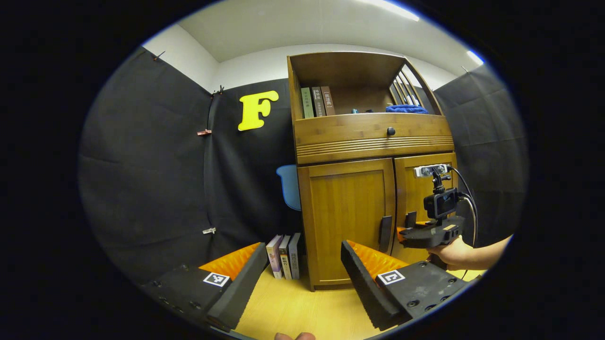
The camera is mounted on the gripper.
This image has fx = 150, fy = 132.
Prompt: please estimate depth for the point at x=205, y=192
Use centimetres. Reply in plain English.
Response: Looks like 84.5 cm.

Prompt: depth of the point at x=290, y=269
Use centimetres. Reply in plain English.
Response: Depth: 57.0 cm.

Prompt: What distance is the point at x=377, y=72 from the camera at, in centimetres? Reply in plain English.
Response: Its depth is about 59.5 cm.

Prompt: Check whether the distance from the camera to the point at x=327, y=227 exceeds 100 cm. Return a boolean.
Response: False

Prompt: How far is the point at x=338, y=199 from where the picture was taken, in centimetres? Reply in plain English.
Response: About 41.6 cm.

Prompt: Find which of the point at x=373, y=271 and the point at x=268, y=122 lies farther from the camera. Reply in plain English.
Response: I'd go with the point at x=268, y=122.

